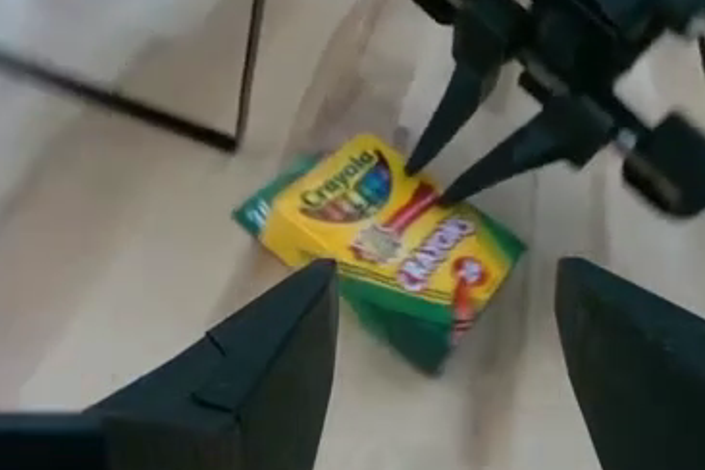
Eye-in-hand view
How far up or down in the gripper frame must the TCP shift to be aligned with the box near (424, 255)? 6.9 cm down
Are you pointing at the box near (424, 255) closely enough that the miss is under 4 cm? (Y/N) N
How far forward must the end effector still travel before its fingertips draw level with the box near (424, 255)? approximately 14.2 cm
